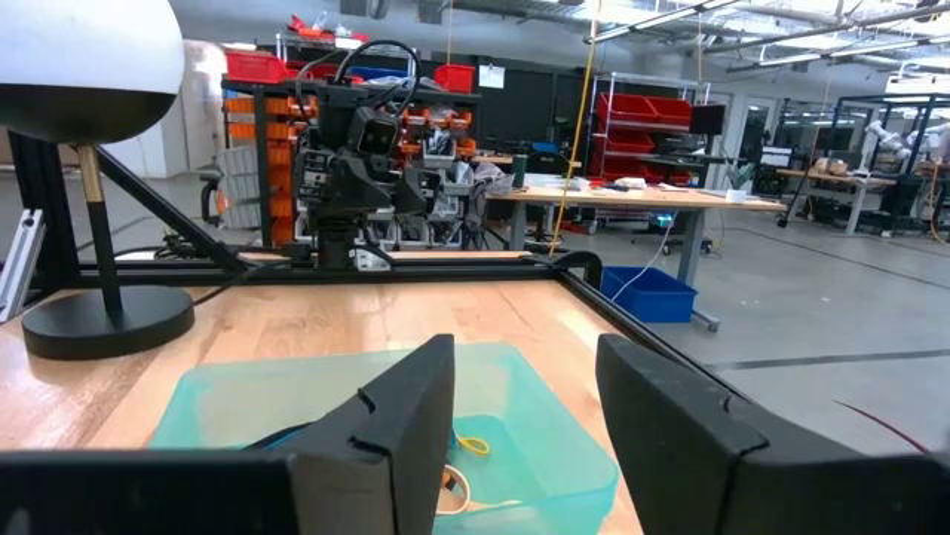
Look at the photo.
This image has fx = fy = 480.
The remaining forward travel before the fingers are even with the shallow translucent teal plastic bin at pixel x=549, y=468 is 18 cm.
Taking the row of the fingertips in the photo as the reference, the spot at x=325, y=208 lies above it.
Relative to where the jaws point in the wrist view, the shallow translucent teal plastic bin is 20 cm down.
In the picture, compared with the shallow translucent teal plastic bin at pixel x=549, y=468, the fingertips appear higher.
